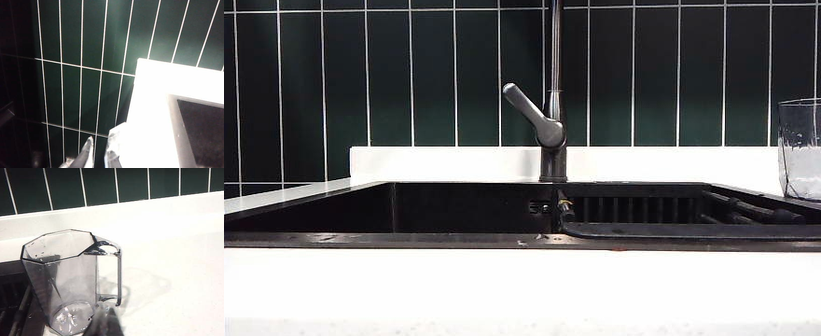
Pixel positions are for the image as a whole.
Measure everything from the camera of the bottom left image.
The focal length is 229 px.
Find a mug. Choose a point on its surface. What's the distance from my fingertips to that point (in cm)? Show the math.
Where the fingertips would meet: at (106, 312), depth ≈ 9.6 cm
Mug: at (72, 279), depth ≈ 23.4 cm
Ahead = object depth - fingertip depth = 23.4 - 9.6 = 13.8 cm
Right of the fingertips ≈ -4.7 cm
Down from the fingertips ≈ 2.0 cm
Straight-line distance = sqrt(ahead^2 + right^2 + down^2) = sqrt(13.8^2 + (-4.7)^2 + 2.0^2) = 14.7 cm
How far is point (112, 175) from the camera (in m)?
0.529
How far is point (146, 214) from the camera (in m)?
0.561
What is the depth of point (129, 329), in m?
0.266
